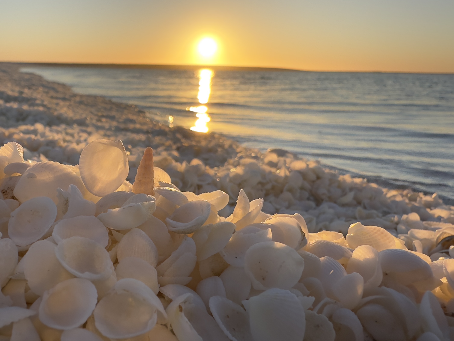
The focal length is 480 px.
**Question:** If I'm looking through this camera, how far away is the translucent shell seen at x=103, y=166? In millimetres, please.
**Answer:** 118 millimetres or so.

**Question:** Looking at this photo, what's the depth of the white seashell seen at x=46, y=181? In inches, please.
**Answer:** Approximately 4.6 inches.

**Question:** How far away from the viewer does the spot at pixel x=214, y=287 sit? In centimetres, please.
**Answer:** Around 10.3 centimetres.

